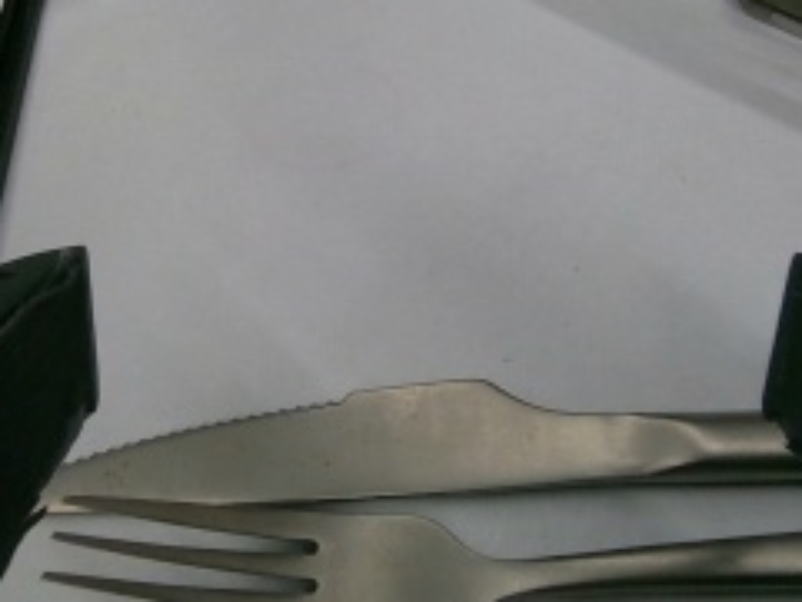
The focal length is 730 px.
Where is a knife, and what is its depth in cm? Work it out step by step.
Pixel: (447, 437)
Edges: (426, 385), (431, 495)
Span in the image = sqrt((431 - 426)**2 + (495 - 385)**2) = 110 px
Physical span ~ 1.9 cm
Depth = focal length * physical span / span in the image = 730 * 1.9 / 110 = 12.6 cm
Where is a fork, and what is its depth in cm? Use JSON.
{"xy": [387, 567], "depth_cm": 11.4}
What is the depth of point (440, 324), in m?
0.143
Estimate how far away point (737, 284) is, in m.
0.140
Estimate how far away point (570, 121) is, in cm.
17.3
